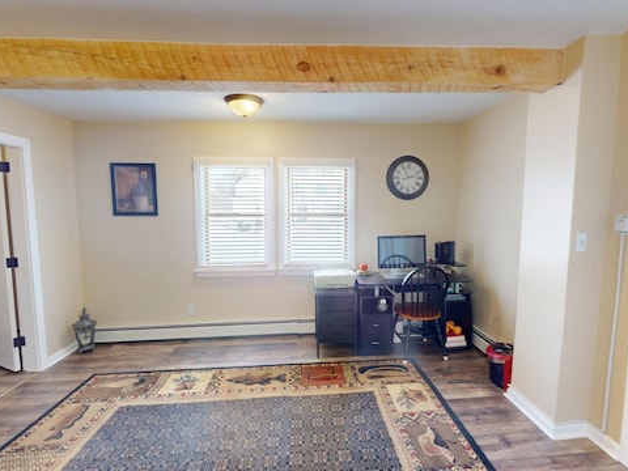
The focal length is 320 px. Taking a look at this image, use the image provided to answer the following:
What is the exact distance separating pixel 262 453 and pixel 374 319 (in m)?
1.62

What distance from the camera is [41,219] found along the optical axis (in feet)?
10.5

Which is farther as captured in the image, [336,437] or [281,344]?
[281,344]

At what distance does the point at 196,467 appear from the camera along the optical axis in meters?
1.89

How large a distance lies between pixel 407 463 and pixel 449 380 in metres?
1.09

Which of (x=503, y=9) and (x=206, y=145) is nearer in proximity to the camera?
(x=503, y=9)

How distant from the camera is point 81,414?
2.43 meters

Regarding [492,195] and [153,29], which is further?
[492,195]

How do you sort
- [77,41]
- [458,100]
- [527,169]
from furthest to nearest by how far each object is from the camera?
[458,100], [527,169], [77,41]

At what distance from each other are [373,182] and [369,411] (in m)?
2.39

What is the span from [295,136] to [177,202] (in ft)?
4.99

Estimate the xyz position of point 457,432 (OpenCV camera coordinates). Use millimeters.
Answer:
(950, 1299, 2095)

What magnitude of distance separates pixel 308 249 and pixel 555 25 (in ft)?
9.29

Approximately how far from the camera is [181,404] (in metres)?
2.50

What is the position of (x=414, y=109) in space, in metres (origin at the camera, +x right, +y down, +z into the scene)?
(0.98, -1.22, 3.10)

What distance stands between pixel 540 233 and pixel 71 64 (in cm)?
300

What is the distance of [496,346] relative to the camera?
2723 mm

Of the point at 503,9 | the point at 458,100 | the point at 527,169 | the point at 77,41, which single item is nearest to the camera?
the point at 503,9

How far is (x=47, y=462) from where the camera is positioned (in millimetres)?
1965

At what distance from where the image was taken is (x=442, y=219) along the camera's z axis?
380 cm

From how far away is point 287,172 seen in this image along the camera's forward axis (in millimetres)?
3704

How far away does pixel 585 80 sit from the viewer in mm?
1791

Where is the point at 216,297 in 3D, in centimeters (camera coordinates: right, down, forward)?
(-112, 72, 381)
